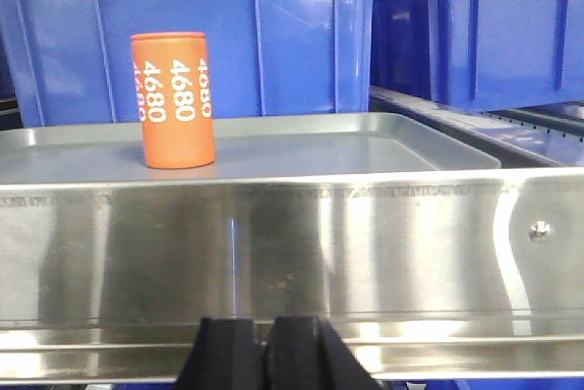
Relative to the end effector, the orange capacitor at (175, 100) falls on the left.
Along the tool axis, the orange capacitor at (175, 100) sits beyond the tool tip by 0.209 m.
